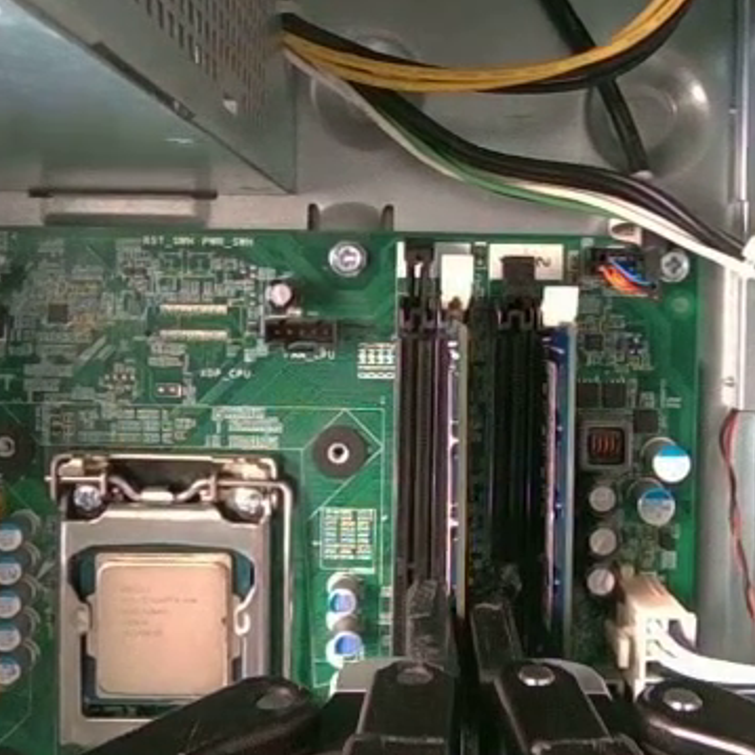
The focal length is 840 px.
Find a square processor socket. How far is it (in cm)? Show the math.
Position in the image: (160, 638)
Endpoints: (159, 554), (159, 699)
Apparent size = 699 - 554 = 145 px
Real size ≈ 3.3 cm
Distance from the camera = focal length · real size / apparent size = 840 · 3.3 / 145 = 19.1 cm
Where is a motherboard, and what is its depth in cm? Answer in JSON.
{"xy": [76, 480], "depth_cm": 18.4}
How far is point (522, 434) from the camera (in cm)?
17.4
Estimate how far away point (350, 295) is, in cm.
18.7
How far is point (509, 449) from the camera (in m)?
0.175
